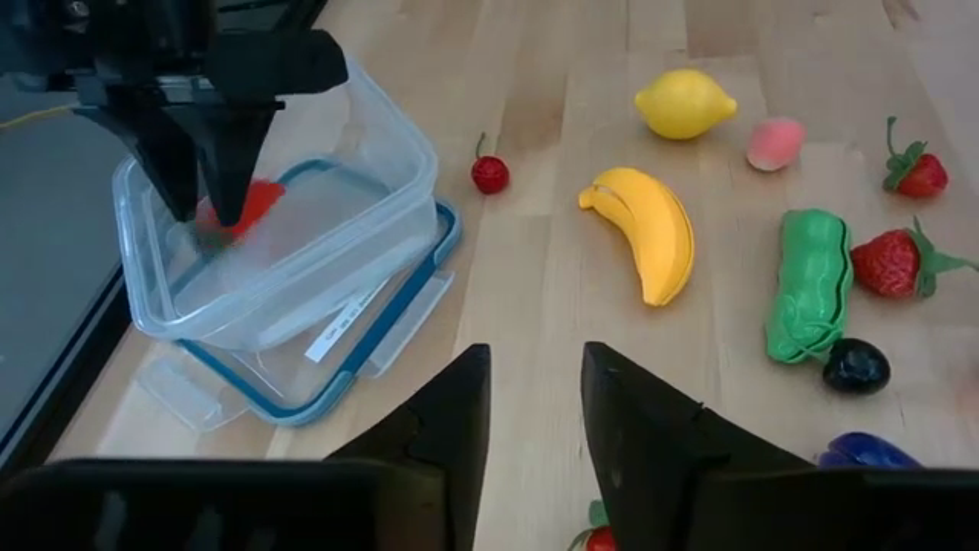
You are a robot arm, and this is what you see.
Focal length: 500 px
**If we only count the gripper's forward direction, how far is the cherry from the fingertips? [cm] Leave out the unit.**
24.2

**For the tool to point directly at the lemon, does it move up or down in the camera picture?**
up

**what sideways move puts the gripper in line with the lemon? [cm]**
right: 10.9

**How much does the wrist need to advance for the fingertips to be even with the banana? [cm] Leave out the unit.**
16.4

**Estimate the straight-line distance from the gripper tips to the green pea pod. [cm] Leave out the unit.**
19.0

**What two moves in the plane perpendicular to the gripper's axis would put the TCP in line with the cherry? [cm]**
left: 1.5, up: 0.9

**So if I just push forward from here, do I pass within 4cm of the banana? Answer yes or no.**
no

